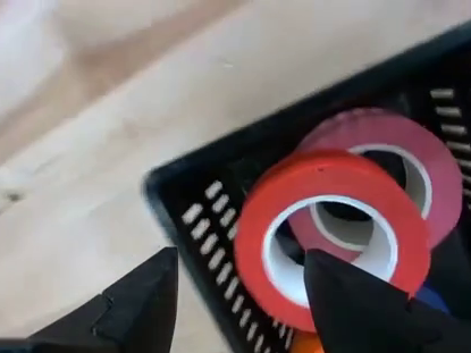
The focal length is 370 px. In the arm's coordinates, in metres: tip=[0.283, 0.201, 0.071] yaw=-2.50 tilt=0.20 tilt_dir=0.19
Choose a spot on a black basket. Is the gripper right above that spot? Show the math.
Black basket: pixel (182, 186)
Where the gripper would land: (245, 255)
Gap right in the image ≈ -0.022 m
Gap up in the image ≈ 0.022 m
Image right, in the arm's axes = (cos(yaw), sin(yaw)) = (cos(-2.50), sin(-2.50)) = (-0.801, -0.598)
Image up, in the arm's axes = (-sin(yaw), cos(yaw)) = (0.598, -0.801)
Move = gap right × image right + gap up × image up = -0.022 × (-0.801, -0.598) + 0.022 × (0.598, -0.801) = (0.031, -0.004) m
Target = tip + move = (0.283, 0.201) + (0.031, -0.004) = (0.314, 0.197) m
Distance to move = √(0.031² + (-0.004)²) = 0.031 m
Lined up (within 0.02 m)? 0.031 ≥ 0.02, so no
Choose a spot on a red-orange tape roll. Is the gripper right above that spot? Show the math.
Red-orange tape roll: pixel (330, 227)
Where the gripper would land: (245, 255)
Gap right in the image ≈ 0.031 m
Gap up in the image ≈ 0.003 m
Image right, in the arm's axes = (cos(yaw), sin(yaw)) = (cos(-2.50), sin(-2.50)) = (-0.801, -0.598)
Image up, in the arm's axes = (-sin(yaw), cos(yaw)) = (0.598, -0.801)
Move = gap right × image right + gap up × image up = 0.031 × (-0.801, -0.598) + 0.003 × (0.598, -0.801) = (-0.023, -0.021) m
Target = tip + move = (0.283, 0.201) + (-0.023, -0.021) = (0.260, 0.180) m
Distance to move = √((-0.023)² + (-0.021)²) = 0.031 m
Lined up (within 0.02 m)? 0.031 ≥ 0.02, so no
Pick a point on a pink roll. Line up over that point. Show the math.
Pink roll: pixel (432, 170)
Where the gripper would land: (245, 255)
Gap right in the image ≈ 0.061 m
Gap up in the image ≈ 0.027 m
Image right, in the arm's axes = (cos(yaw), sin(yaw)) = (cos(-2.50), sin(-2.50)) = (-0.801, -0.598)
Image up, in the arm's axes = (-sin(yaw), cos(yaw)) = (0.598, -0.801)
Move = gap right × image right + gap up × image up = 0.061 × (-0.801, -0.598) + 0.027 × (0.598, -0.801) = (-0.033, -0.058) m
Target = tip + move = (0.283, 0.201) + (-0.033, -0.058) = (0.250, 0.143) m
Distance to move = √((-0.033)² + (-0.058)²) = 0.067 m
Lined up before moving (within 0.02 m)? 0.067 ≥ 0.02, so no
